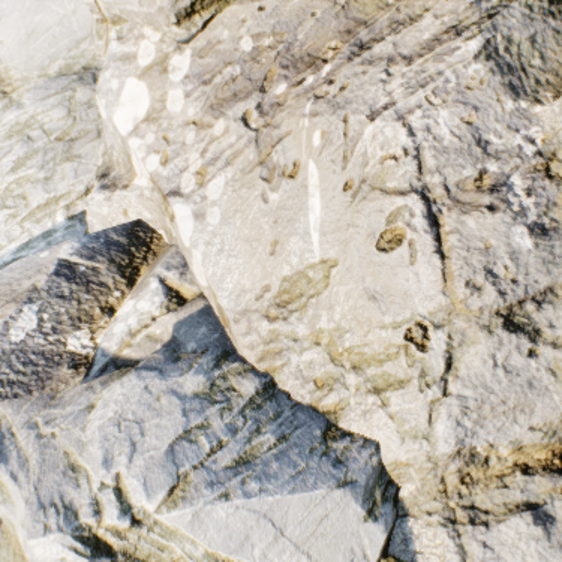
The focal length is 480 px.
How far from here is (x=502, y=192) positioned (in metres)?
7.26

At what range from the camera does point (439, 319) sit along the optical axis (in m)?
7.06

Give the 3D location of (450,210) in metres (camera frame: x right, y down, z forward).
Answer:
(2.58, -1.08, 7.19)

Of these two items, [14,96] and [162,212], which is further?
[14,96]

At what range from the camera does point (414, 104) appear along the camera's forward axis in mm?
7223

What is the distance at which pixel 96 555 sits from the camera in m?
6.38

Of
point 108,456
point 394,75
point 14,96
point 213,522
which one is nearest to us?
point 213,522

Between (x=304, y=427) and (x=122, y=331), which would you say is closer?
(x=304, y=427)

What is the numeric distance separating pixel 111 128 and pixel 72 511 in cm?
650

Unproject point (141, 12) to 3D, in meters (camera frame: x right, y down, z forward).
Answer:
(-2.50, -4.83, 8.45)

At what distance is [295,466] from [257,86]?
6230 mm

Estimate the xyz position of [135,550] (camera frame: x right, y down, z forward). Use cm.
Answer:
(-191, 355, 655)

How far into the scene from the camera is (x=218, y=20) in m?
8.44

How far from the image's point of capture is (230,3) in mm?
8388

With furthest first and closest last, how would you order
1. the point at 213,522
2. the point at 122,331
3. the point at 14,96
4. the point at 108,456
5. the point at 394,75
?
the point at 14,96 > the point at 122,331 > the point at 394,75 > the point at 108,456 > the point at 213,522

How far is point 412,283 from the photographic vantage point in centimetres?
713

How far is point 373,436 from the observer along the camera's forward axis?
723cm

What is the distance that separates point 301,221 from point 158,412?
3.70m

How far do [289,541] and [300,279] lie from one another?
3691 mm

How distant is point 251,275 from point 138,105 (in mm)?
3892

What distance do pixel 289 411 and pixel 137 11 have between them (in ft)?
24.5

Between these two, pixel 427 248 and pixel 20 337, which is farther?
pixel 20 337

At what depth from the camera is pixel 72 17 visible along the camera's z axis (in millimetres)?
13397
